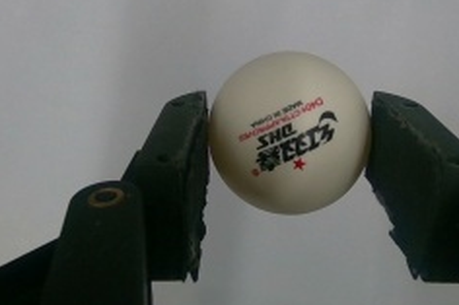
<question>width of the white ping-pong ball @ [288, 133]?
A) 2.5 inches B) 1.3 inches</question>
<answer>B)</answer>
